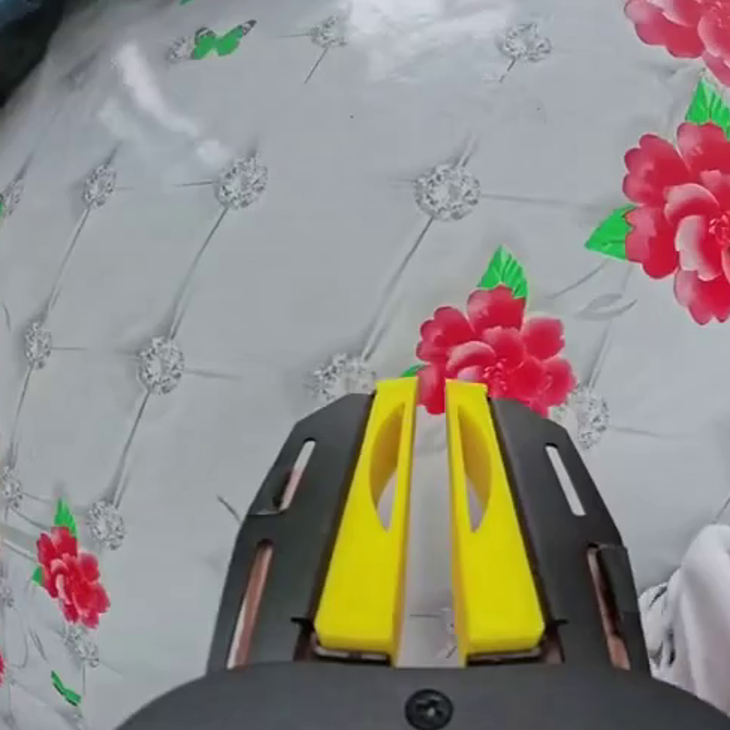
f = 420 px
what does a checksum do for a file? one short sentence It lets you check whether the file's data has changed or been corrupted.
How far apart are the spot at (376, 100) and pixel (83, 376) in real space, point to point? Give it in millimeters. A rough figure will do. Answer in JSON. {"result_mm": 245}
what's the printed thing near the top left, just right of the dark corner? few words a green butterfly print
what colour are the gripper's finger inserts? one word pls Yellow
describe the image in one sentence A gripper with two fingers is held over a shiny grey surface printed with red flowers, green leaves and jewel-like buttons, with some white fabric at the right edge.
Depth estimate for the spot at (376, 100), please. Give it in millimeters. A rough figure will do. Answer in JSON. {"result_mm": 215}
